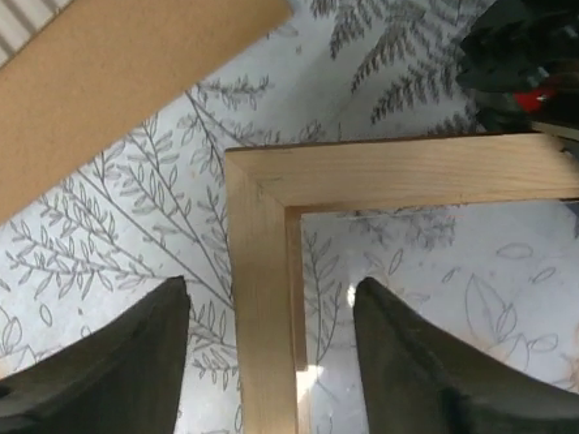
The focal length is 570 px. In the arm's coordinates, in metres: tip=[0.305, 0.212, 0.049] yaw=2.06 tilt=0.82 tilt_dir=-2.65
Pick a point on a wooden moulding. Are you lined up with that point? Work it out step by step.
Wooden moulding: at (496, 168)
Going straight down, the gripper lands at: (269, 290)
Offset right in the image ~ 0.056 m
Offset up in the image ~ 0.031 m
Image right, in the arm's axes = (cos(yaw), sin(yaw)) = (cos(2.06), sin(2.06)) = (-0.470, 0.883)
Image up, in the arm's axes = (-sin(yaw), cos(yaw)) = (-0.883, -0.470)
Move = offset right * image right + offset up * image up = 0.056 * (-0.470, 0.883) + 0.031 * (-0.883, -0.470) = (-0.054, 0.035) m
New position = tip + move = (0.305, 0.212) + (-0.054, 0.035) = (0.251, 0.247) m
Distance to move = sqrt((-0.054)**2 + 0.035**2) = 0.064 m
Lined up (within 0.02 m)? 0.064 >= 0.02, so no
